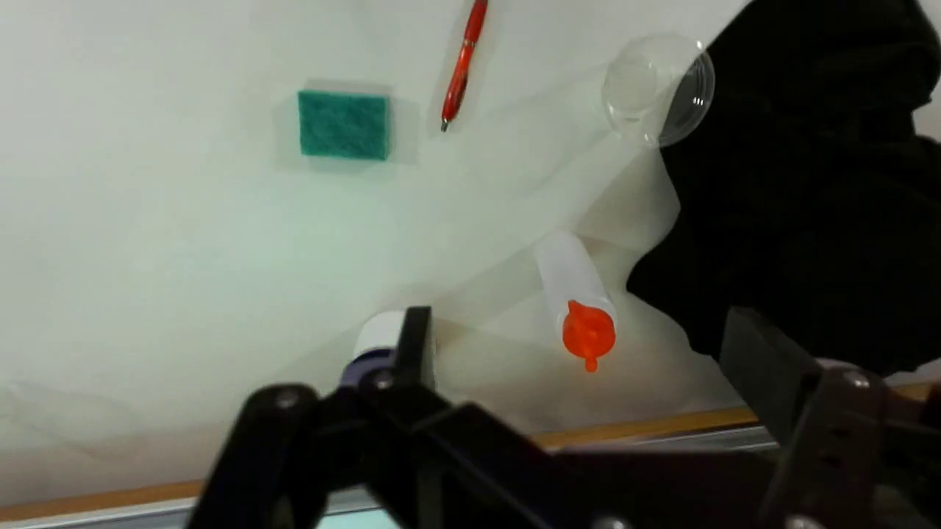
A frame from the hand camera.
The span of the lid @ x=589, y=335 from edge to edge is 3.9 cm.
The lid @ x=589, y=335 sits 40.7 cm from the camera.
